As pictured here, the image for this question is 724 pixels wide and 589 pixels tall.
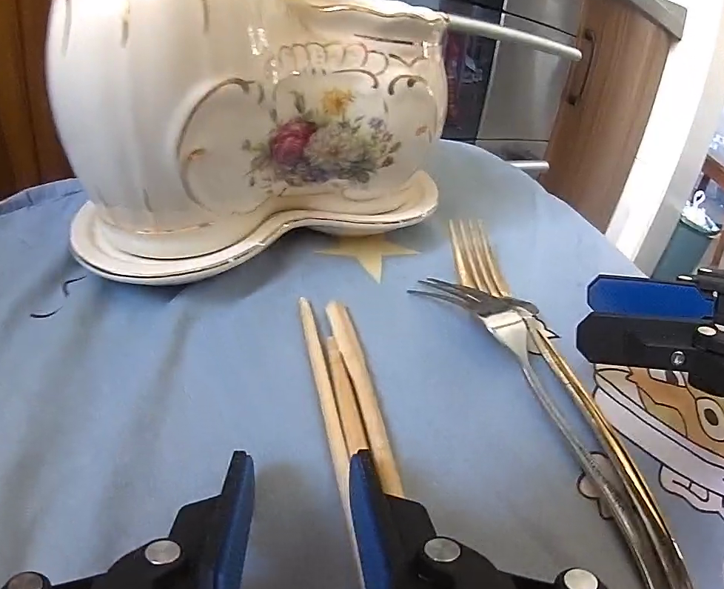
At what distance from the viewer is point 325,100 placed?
0.162 meters

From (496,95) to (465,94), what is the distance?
2.56 inches

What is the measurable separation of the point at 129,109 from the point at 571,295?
8.54 inches

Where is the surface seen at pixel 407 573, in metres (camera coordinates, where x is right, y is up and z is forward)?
(0.010, -0.049, 0.070)

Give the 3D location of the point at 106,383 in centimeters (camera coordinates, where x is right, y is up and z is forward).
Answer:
(-8.6, -2.9, 13.5)

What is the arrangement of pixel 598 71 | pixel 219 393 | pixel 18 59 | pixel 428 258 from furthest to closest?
pixel 598 71 → pixel 18 59 → pixel 428 258 → pixel 219 393

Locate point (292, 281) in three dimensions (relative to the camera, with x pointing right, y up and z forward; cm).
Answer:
(-3.0, 0.6, 19.5)

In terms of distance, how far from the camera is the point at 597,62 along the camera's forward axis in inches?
27.00

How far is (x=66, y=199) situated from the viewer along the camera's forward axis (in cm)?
21.4

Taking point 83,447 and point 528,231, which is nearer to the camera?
point 83,447

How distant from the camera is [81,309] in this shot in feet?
0.521

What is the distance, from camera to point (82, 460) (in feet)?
0.366

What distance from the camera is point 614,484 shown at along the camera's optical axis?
0.450 ft

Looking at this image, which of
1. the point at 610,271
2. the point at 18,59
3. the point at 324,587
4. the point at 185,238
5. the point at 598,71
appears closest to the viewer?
the point at 324,587

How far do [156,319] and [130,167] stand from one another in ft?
0.197

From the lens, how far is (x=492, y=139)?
2.253ft

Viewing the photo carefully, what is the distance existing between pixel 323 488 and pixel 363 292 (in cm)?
9.4

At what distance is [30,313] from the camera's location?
150 millimetres

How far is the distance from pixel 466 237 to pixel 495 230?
3.1 cm

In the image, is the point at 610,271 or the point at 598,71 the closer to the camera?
the point at 610,271

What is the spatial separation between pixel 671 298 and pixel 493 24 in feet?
1.574

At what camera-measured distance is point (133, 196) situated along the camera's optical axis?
14.5 centimetres

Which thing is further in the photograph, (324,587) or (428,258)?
(428,258)
